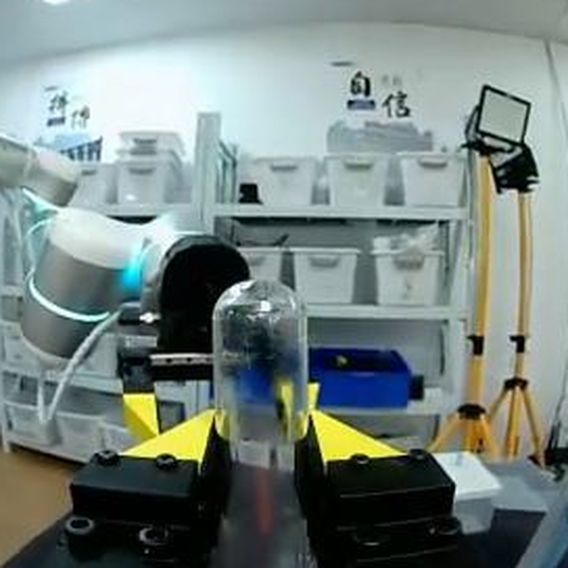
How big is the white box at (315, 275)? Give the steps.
Actual size ≈ 24.5 cm
Edges: (295, 275), (353, 275)
Size in pixels = 353 − 295 = 58 px
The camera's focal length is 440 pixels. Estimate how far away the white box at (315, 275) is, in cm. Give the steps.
Distance = focal length × actual size / size in pixels = 440 × 24.5 / 58 = 185.9 cm
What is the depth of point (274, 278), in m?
1.883
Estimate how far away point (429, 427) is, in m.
2.081
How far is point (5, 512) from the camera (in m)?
1.420
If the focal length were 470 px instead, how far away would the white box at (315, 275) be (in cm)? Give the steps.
Distance = focal length × actual size / size in pixels = 470 × 24.5 / 58 = 198.5 cm
